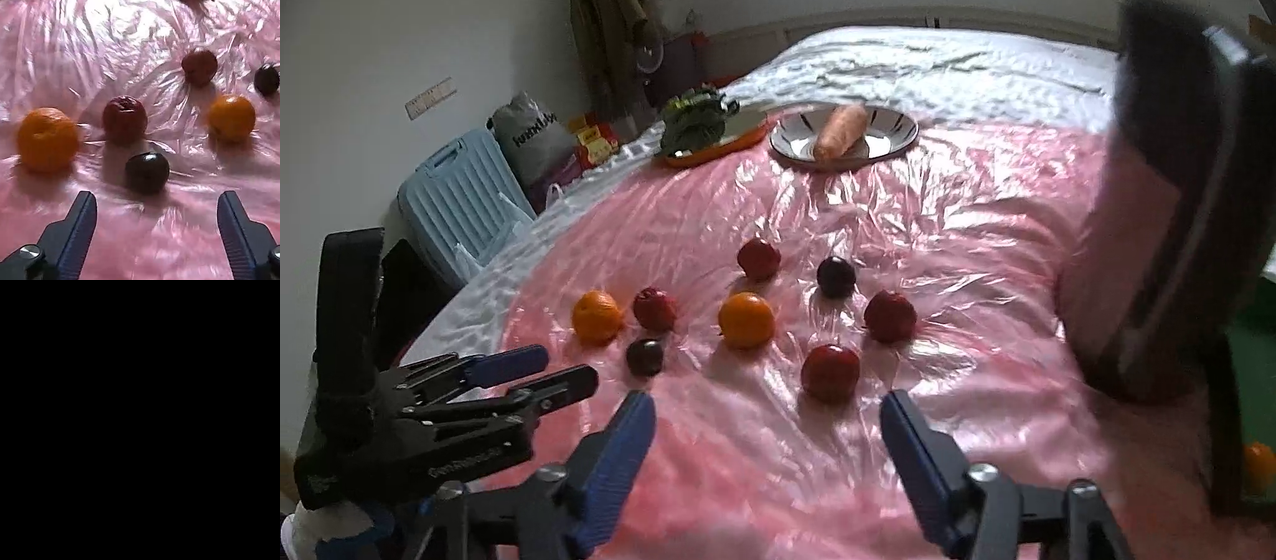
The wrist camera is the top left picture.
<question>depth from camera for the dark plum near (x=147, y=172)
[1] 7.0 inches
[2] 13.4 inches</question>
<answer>1</answer>
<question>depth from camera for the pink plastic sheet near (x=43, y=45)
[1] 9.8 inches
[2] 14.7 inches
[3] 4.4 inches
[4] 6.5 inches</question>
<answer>1</answer>
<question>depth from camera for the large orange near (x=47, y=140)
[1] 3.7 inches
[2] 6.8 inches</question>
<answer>2</answer>
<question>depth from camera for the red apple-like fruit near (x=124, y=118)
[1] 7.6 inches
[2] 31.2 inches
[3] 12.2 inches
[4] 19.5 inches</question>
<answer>1</answer>
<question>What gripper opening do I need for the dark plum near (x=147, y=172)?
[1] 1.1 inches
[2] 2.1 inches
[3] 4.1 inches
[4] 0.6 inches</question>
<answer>1</answer>
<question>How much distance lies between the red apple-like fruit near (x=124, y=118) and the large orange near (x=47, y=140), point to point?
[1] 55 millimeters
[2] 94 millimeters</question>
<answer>1</answer>
